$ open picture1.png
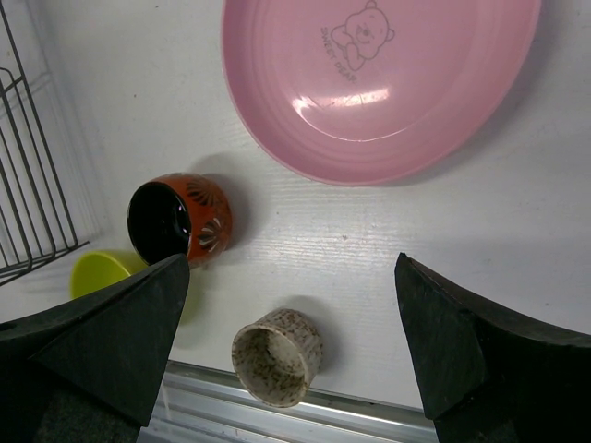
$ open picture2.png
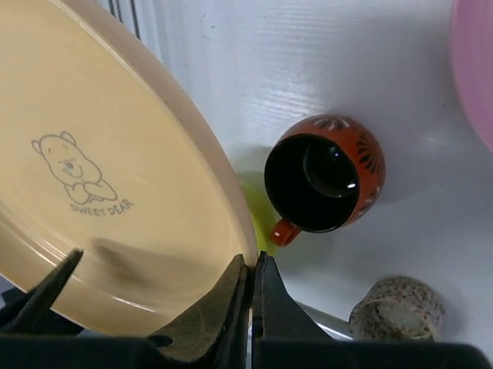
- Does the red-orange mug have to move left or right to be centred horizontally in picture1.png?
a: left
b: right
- b
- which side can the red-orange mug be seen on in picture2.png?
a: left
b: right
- b
